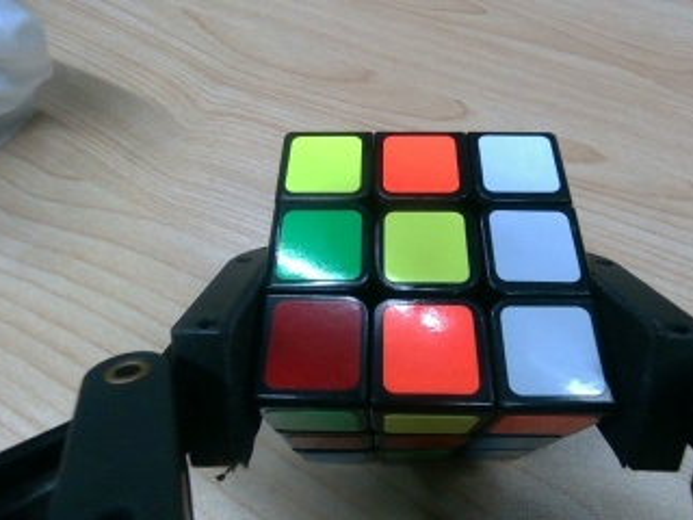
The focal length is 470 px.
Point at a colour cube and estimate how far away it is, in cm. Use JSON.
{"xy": [432, 345], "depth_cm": 6.7}
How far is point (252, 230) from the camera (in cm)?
15.2
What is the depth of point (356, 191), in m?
0.08
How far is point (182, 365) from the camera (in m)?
0.07
